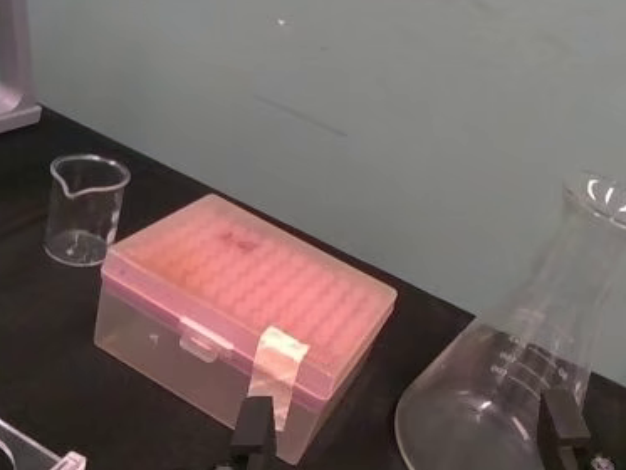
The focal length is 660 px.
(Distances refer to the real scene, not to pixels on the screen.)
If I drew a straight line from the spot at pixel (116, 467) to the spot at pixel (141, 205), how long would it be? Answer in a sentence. The distance is about 0.196 meters.
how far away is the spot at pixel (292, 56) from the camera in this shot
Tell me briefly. Approximately 0.694 meters.
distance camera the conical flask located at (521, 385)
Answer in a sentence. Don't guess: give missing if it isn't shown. I'd estimate 0.280 meters.
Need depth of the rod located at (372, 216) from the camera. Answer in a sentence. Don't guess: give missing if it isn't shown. missing
